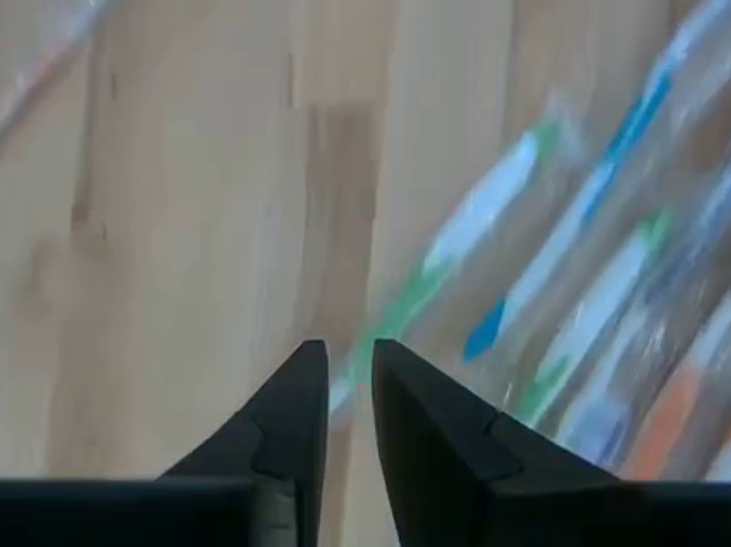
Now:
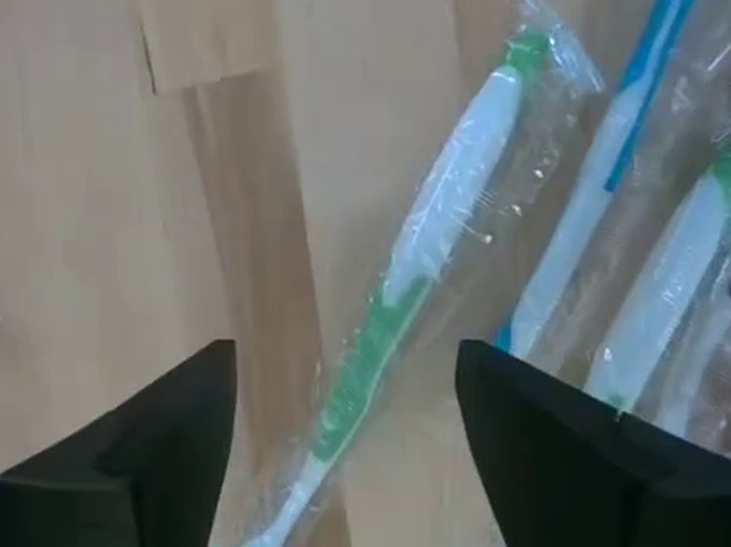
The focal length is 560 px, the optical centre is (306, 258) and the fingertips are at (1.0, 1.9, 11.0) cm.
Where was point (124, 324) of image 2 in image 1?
[212, 263]
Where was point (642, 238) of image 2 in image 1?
[598, 255]
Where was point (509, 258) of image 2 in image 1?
[514, 251]
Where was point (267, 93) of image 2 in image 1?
[371, 129]
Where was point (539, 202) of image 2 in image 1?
[538, 221]
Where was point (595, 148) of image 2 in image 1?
[579, 194]
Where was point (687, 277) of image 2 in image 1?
[620, 287]
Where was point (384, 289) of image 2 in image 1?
[422, 263]
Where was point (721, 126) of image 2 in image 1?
[652, 198]
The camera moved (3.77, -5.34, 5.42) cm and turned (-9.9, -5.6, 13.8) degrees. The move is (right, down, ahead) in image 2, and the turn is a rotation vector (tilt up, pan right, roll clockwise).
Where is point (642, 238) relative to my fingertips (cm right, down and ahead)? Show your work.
Same point in image 1: (598, 255)
Lens distortion: small
Corrected for the turn = (598, 255) rotated by (9.9, 5.6, -13.8) degrees = (658, 71)
Disparity in y = 71 − 238 = -167 px
Pixels from centre = 71 − 258 = -187 px
Depth = (focal length × move down − pixels from centre × move ahead) ÷ disparity = (560 × (-5.34) − (-187) × 5.42) ÷ (-167) = (-2990.4 − (-1013.54)) ÷ (-167) = -1976.86 ÷ (-167) = 11.8 cm
Right of the camera = (x − centre x) × depth ÷ focal length = (642 − 306) × 11.8 ÷ 560 = 7.1 cm
Down from the camera = (y − centre y) × depth ÷ focal length = (238 − 258) × 11.8 ÷ 560 = -0.4 cm
From the fingertips = (right, down, depth) − fingertips = (7.1, -0.4, 11.8) − (1.0, 1.9, 11.0) = (6.1, -2.3, 0.8) cm
Would closing now pinch that exact spot? no
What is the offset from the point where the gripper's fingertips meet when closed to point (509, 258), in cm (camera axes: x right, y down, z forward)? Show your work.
Same point in image 1: (514, 251)
Lens distortion: small
Corrected for the turn = (514, 251) rotated by (9.9, 5.6, -13.8) degrees = (564, 91)
Disparity in y = 91 − 258 = -167 px
Pixels from centre = 91 − 258 = -167 px
Depth = (focal length × move down − pixels from centre × move ahead) ÷ disparity = (560 × (-5.34) − (-167) × 5.42) ÷ (-167) = (-2990.4 − (-905.14)) ÷ (-167) = -2085.26 ÷ (-167) = 12.5 cm
Right of the camera = (x − centre x) × depth ÷ focal length = (509 − 306) × 12.5 ÷ 560 = 4.5 cm
Down from the camera = (y − centre y) × depth ÷ focal length = (258 − 258) × 12.5 ÷ 560 = 0.0 cm
From the fingertips = (right, down, depth) − fingertips = (4.5, 0.0, 12.5) − (1.0, 1.9, 11.0) = (3.5, -1.9, 1.5) cm
Would closing now pinch that exact spot? no
